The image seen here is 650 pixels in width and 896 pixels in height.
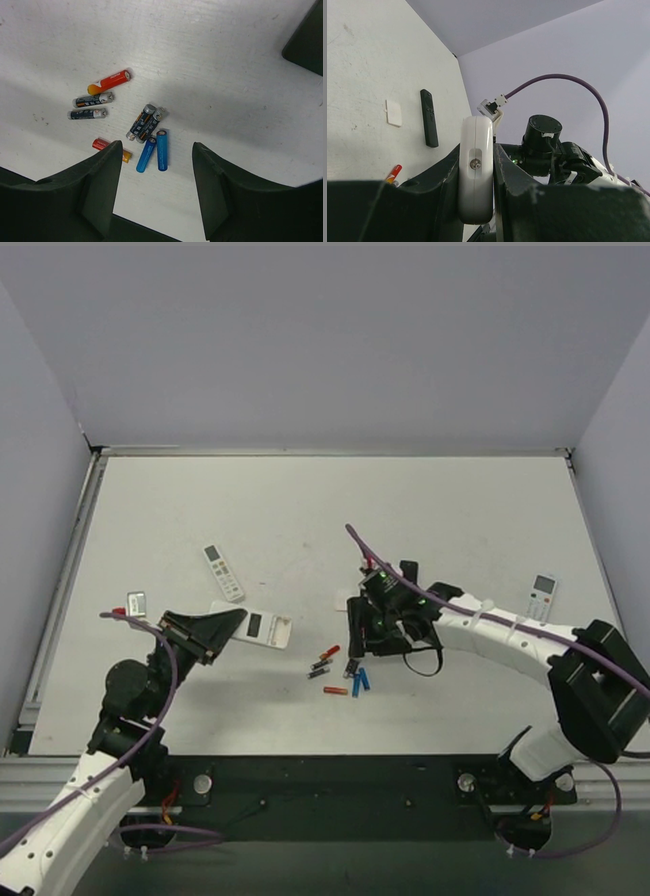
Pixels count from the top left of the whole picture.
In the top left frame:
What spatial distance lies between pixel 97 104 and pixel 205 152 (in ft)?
0.39

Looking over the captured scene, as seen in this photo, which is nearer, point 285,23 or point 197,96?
point 285,23

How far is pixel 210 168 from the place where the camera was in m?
0.10

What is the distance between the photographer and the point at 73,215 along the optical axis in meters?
0.07

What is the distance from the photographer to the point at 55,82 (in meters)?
0.20

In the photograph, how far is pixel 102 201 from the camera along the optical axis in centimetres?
9.8

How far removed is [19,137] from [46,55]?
5.23 inches

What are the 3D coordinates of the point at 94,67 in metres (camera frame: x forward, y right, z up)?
(0.182, -0.061, 0.049)

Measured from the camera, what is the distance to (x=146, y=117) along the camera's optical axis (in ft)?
0.59

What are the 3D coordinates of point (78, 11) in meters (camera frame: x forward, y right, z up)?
(0.164, -0.069, 0.091)

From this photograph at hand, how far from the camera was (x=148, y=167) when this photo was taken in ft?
0.72

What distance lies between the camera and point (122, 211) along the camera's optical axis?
0.27 metres

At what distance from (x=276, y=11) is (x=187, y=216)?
0.720ft

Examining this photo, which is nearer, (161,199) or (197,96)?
(197,96)

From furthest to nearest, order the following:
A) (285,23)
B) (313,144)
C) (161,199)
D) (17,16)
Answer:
1. (161,199)
2. (17,16)
3. (313,144)
4. (285,23)

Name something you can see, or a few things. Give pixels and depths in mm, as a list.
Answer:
- batteries [147, 122]: 183 mm

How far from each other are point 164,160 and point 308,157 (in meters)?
0.12

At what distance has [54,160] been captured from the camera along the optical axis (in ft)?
0.85
